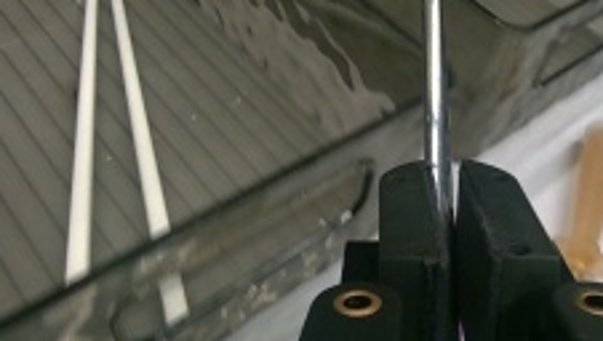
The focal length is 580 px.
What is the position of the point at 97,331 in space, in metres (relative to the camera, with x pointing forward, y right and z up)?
(0.144, -0.047, -0.038)

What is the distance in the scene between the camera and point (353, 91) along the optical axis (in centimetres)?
22.9

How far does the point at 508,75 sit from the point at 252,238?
0.12m

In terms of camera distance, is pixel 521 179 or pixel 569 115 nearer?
pixel 521 179

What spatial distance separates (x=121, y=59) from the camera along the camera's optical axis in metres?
0.28

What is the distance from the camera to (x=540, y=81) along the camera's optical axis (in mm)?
247

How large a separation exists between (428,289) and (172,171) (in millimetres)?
182

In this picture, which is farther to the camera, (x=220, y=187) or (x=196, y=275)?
(x=220, y=187)

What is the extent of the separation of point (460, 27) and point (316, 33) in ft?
0.19

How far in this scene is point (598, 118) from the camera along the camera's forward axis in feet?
0.94

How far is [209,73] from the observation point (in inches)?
10.99

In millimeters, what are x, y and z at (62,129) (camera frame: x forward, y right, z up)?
(254, -96, 17)

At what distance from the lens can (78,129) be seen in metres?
0.25

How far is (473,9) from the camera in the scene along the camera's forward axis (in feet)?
0.67

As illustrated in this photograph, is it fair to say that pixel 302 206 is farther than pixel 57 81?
No

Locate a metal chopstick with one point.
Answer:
(433,54)

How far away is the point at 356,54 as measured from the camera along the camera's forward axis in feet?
0.71

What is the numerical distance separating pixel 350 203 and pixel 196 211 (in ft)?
0.22
